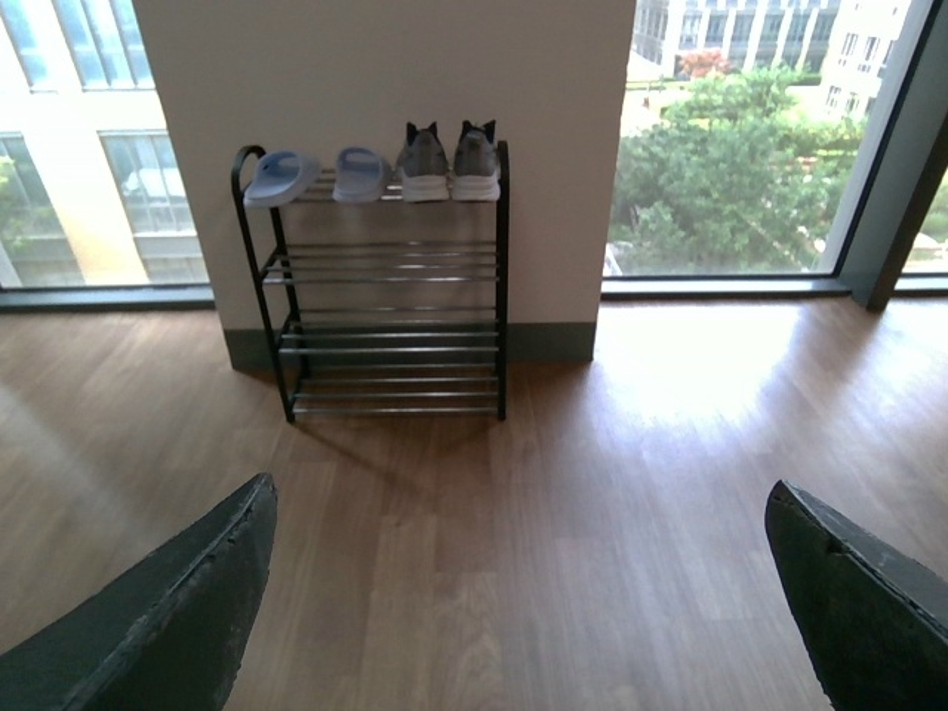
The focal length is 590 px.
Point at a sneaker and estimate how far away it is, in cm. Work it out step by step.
Pixel: (476, 156)
Edges: (476, 126), (476, 200)
Span in pixels = 200 - 126 = 74 px
True span ~ 13.6 cm
Depth = focal length * true span / span in pixels = 590 * 13.6 / 74 = 108.4 cm
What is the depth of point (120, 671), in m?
0.061
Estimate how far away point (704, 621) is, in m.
0.886
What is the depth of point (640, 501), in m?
1.082
